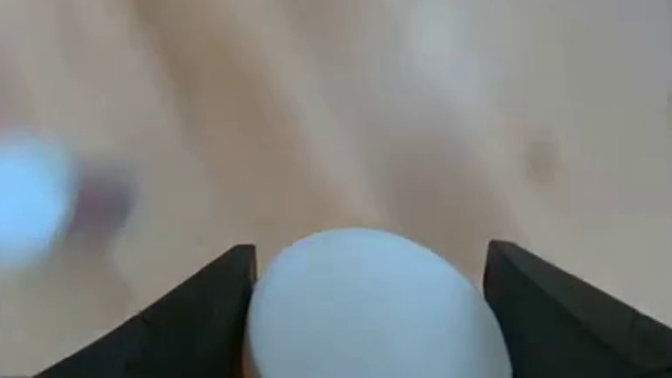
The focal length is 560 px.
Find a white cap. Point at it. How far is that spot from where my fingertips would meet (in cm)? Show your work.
Where the fingertips would meet: at (368, 266), depth ≈ 10.9 cm
White cap: at (378, 363), depth ≈ 9.0 cm
Forward = object depth - fingertip depth = 9.0 - 10.9 = -1.9 cm
Right of the fingertips ≈ 0.0 cm
Down from the fingertips ≈ 1.2 cm
Total distance = √(forward² + right² + down²) = √((-1.9)² + 0.0² + 1.2²) = 2.2 cm
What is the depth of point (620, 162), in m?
0.192
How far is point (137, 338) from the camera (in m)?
0.067
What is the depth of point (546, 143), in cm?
19.2
